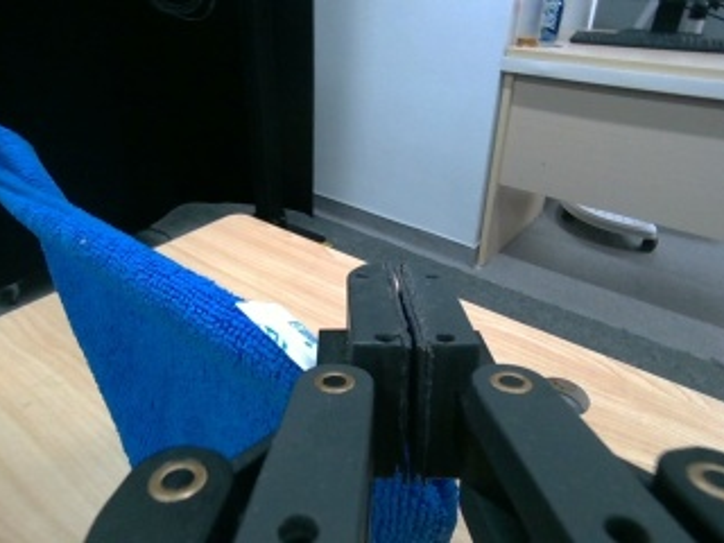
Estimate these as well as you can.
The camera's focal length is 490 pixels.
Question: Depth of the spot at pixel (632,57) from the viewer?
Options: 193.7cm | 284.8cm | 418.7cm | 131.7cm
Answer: 131.7cm

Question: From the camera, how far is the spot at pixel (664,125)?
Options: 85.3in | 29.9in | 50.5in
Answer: 50.5in

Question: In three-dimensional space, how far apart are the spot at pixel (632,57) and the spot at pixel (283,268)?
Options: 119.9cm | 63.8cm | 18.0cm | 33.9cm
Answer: 119.9cm

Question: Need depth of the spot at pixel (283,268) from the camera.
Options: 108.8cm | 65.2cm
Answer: 65.2cm

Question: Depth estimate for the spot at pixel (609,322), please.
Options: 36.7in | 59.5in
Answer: 59.5in

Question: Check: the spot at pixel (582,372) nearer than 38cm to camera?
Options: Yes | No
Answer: No

